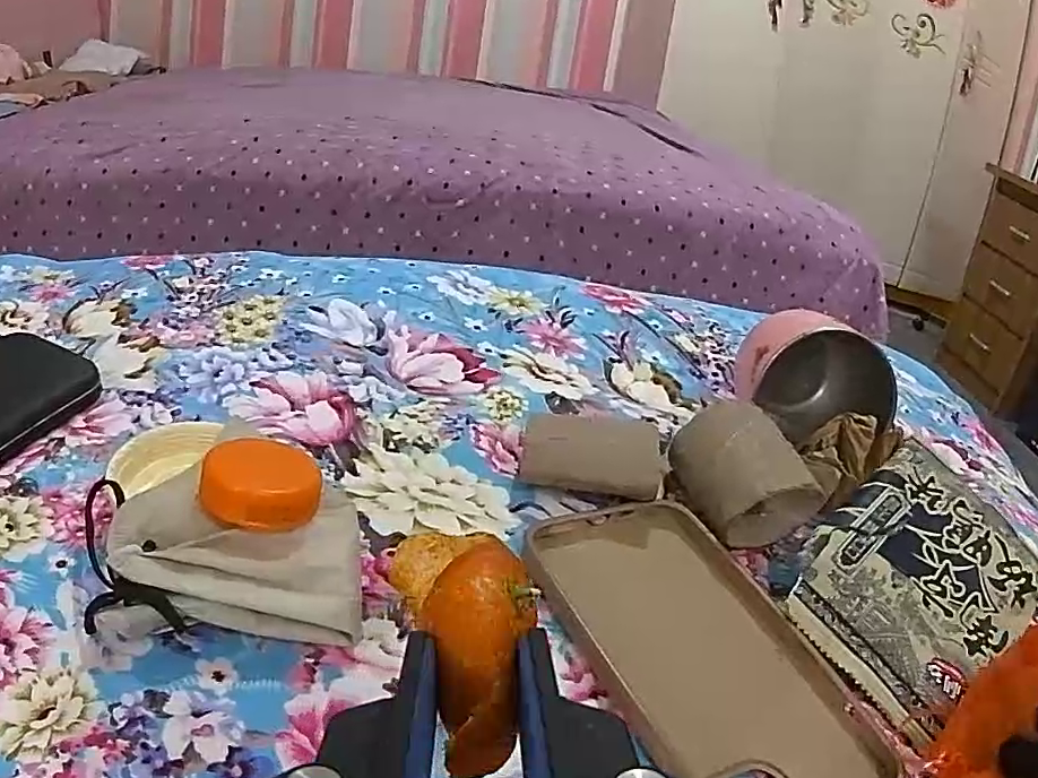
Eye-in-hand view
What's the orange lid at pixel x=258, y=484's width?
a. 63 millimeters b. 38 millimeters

b

